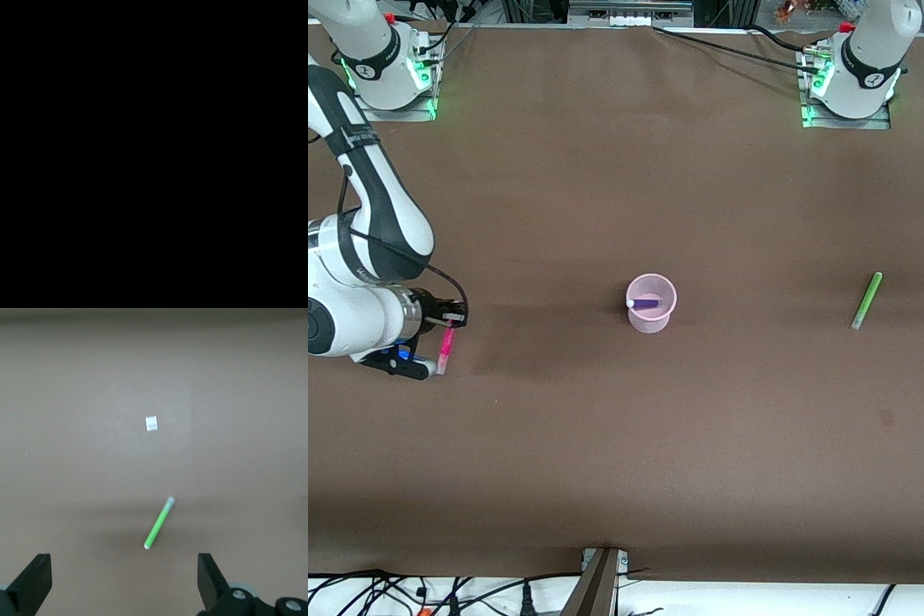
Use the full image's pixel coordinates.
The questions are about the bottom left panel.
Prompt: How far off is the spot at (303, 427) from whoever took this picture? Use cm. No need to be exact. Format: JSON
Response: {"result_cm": 58}

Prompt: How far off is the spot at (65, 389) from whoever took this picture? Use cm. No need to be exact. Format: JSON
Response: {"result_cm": 57}

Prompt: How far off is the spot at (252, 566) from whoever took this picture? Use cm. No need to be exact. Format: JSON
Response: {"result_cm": 58}

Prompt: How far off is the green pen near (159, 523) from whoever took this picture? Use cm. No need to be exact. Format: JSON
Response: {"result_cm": 57}

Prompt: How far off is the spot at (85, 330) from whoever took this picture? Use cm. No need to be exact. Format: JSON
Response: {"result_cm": 56}

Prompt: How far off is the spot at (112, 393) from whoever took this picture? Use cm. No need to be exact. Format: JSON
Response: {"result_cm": 57}

